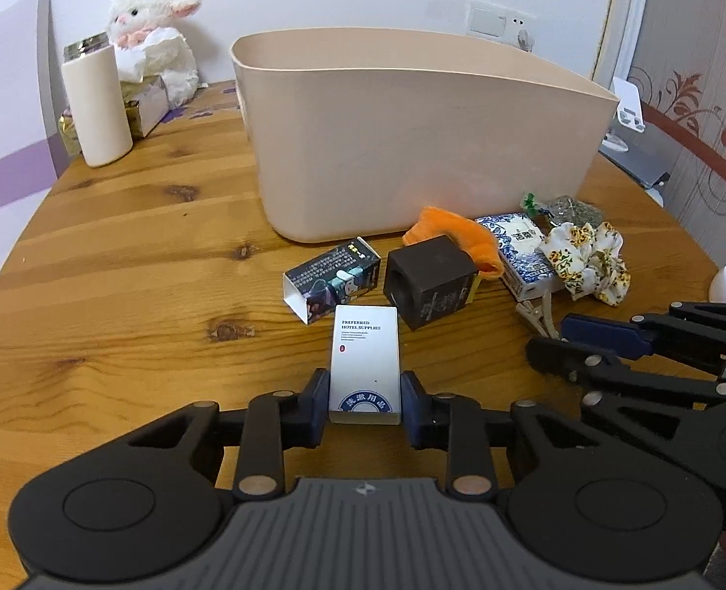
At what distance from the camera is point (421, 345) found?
0.19m

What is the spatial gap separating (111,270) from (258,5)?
537 mm

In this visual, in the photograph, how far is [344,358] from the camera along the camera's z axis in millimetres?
159

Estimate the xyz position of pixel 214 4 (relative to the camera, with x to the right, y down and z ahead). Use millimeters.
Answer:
(-255, -494, 433)

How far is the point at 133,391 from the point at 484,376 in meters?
0.19

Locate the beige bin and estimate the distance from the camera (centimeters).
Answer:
(414,133), 18.3 centimeters

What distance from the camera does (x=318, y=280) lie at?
18.7 cm

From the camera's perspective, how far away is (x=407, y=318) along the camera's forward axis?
198mm

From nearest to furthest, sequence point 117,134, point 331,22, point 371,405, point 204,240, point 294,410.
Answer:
point 294,410
point 371,405
point 204,240
point 117,134
point 331,22

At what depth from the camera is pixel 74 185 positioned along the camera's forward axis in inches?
11.81

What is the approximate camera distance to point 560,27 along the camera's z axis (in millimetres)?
573

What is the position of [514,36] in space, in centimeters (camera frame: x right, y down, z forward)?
(32.2, -55.2, 58.5)

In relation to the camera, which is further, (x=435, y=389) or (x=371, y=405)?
(x=435, y=389)

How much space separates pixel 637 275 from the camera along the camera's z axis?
248mm

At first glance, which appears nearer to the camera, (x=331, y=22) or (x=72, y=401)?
(x=72, y=401)

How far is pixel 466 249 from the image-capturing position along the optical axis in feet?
0.67

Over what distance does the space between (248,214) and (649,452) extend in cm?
27.8

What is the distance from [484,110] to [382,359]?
0.15 m
